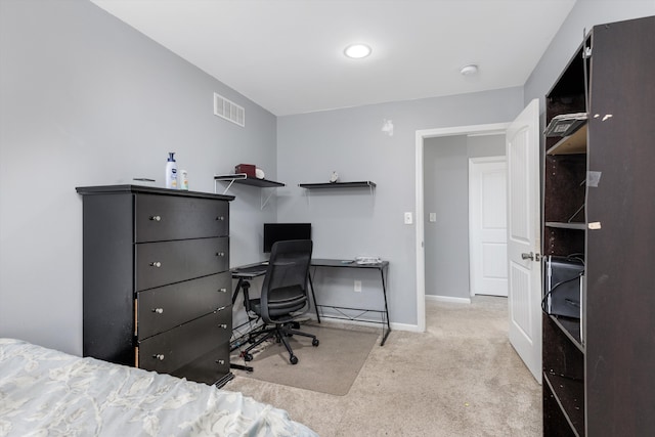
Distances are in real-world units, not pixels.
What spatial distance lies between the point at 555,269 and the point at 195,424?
1.52 m

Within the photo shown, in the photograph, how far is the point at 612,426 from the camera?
0.91 meters

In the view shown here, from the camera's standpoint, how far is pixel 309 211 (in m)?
3.71

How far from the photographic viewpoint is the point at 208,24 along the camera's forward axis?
200 centimetres

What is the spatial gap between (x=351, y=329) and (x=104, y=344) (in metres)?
2.30

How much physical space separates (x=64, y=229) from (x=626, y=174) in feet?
7.93

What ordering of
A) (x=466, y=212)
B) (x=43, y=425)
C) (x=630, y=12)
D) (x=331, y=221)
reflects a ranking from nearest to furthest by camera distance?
1. (x=43, y=425)
2. (x=630, y=12)
3. (x=331, y=221)
4. (x=466, y=212)

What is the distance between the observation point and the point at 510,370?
2402mm

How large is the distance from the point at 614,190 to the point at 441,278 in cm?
377

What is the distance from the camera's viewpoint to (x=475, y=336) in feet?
10.2

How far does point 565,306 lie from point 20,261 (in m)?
2.53

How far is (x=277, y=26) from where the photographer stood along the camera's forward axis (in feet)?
6.66

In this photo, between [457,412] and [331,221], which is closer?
[457,412]

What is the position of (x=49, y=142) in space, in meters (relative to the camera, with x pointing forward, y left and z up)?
(1.61, 1.44, 0.39)

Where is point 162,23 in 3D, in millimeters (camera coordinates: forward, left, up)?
(1989, 1054, 1246)

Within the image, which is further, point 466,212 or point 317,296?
point 466,212

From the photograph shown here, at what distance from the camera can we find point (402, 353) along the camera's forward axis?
108 inches

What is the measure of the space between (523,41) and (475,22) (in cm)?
50

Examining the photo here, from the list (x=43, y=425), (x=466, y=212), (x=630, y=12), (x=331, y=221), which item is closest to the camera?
(x=43, y=425)

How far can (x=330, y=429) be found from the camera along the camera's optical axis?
5.76 ft

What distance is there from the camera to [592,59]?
0.97 meters

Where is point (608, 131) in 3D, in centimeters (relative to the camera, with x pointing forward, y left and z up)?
(94, -85, 26)

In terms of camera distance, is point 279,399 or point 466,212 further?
point 466,212
